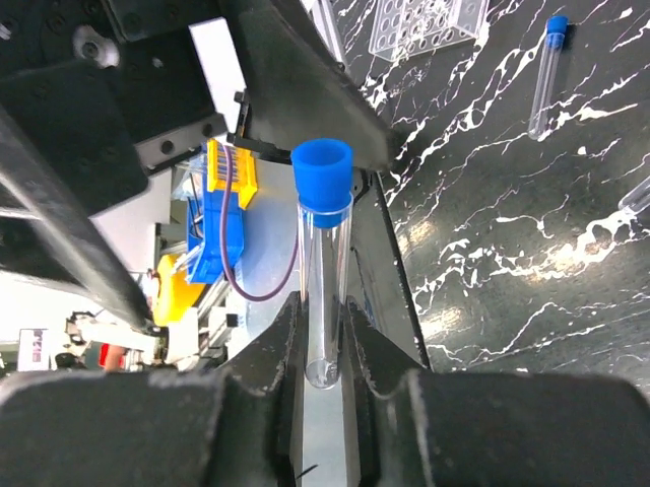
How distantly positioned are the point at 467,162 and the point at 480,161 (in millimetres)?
14

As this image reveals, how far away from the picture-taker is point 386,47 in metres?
0.48

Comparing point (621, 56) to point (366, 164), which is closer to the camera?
point (366, 164)

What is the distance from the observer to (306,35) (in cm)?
13.2

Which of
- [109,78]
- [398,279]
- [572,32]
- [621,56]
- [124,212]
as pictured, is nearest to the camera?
[109,78]

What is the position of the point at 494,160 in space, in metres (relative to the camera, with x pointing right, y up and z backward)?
(0.140, 0.074, -0.335)

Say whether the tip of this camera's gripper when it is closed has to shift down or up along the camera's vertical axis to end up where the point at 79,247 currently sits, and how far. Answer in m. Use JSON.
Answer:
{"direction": "up", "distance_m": 0.020}

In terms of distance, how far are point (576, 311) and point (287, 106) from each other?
23.7 centimetres

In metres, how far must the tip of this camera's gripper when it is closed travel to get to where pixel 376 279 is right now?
0.31

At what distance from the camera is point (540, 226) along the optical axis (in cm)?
29.4

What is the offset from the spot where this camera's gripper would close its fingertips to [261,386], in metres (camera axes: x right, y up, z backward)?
(-0.010, -0.004, 0.082)

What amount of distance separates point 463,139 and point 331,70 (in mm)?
271

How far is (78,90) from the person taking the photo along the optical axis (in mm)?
131

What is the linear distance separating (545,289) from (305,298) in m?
0.24

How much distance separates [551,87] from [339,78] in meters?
0.24

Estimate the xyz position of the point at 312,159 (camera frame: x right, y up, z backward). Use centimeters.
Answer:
(-0.3, 1.8, -8.3)

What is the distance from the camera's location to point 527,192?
306mm

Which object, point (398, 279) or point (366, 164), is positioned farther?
point (398, 279)

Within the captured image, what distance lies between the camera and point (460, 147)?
36.8 cm

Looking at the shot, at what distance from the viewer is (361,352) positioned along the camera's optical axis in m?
0.09

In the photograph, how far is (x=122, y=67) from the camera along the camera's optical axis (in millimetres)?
149

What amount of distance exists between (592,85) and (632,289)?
141 mm

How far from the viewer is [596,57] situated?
27.2cm

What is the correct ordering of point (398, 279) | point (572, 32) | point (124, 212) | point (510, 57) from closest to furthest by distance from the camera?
point (572, 32)
point (510, 57)
point (398, 279)
point (124, 212)

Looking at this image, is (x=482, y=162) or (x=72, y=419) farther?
(x=482, y=162)

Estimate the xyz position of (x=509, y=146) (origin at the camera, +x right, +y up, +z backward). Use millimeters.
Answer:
(148, 83, -324)

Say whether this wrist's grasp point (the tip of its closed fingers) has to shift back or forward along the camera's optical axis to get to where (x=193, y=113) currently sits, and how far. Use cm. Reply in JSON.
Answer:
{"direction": "forward", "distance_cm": 2.4}
